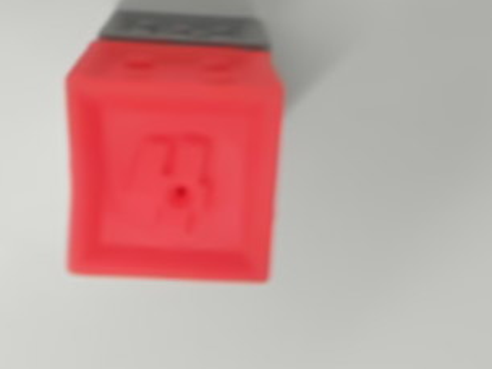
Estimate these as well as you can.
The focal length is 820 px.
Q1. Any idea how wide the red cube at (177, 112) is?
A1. 5.1 cm

